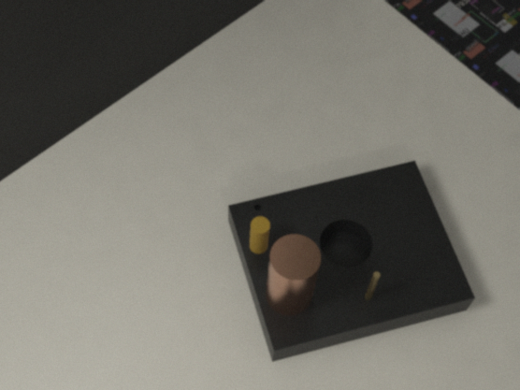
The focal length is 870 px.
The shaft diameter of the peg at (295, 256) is 0.037 m.
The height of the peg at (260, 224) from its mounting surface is 0.037 m.
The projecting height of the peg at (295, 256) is 0.069 m.
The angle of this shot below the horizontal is 61°.
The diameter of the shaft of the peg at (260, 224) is 0.015 m.
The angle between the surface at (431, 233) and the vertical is 90°.
